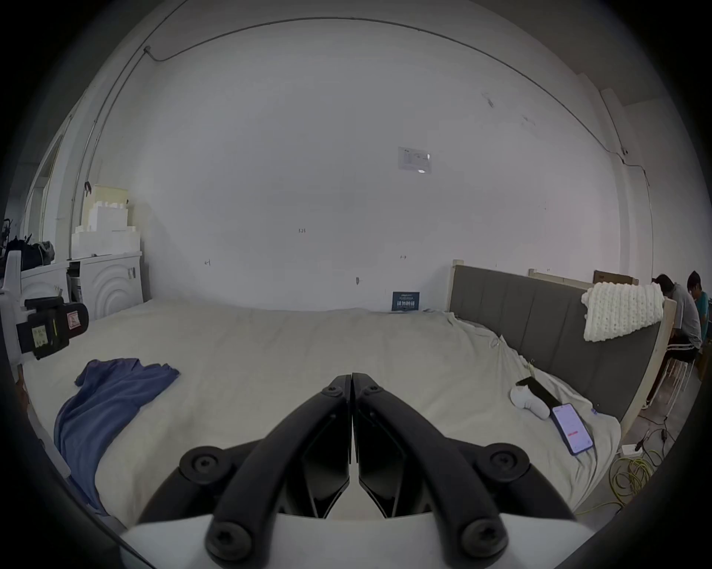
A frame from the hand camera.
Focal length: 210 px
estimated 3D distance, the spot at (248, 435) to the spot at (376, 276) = 105.7 centimeters.
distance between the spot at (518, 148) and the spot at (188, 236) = 257.8 centimeters.
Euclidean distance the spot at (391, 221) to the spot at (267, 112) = 112.7 centimeters.
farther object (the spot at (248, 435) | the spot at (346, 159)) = The spot at (346, 159).
